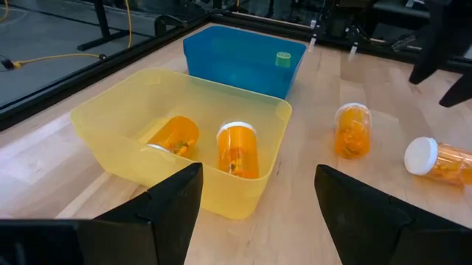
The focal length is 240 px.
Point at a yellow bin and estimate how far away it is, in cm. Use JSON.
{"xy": [119, 120], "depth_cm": 26.6}
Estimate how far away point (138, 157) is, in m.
0.21
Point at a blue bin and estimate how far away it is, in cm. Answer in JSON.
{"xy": [246, 47], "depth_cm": 46.5}
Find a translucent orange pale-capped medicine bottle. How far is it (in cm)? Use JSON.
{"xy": [436, 160], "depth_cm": 27.0}
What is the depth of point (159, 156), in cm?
19.6
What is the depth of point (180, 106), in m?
0.32
